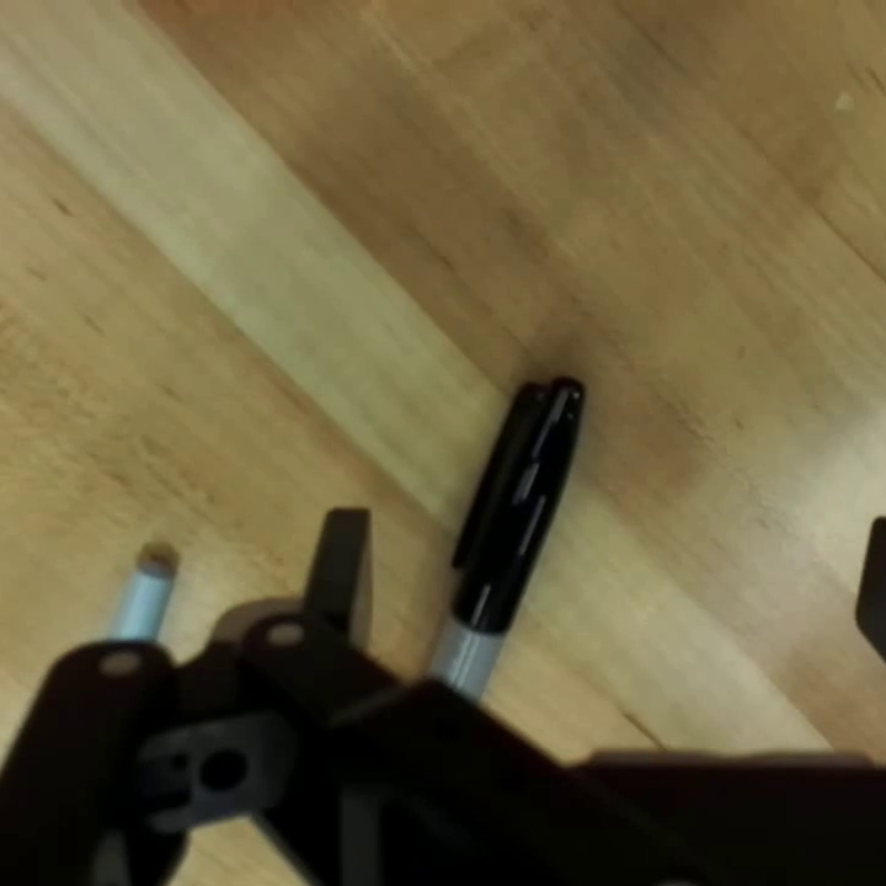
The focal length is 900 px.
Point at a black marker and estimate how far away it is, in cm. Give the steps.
Pixel: (503, 530)
Edge pixels: (467, 517), (542, 546)
Size in pixels = sqrt((542 - 467)^2 + (546 - 517)^2) = 80 px
Real size: about 1.5 cm
Distance = focal length * real size / size in pixels = 900 * 1.5 / 80 = 16.9 cm
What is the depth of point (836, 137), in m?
0.173
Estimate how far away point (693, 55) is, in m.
0.166
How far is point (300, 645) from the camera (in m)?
0.111
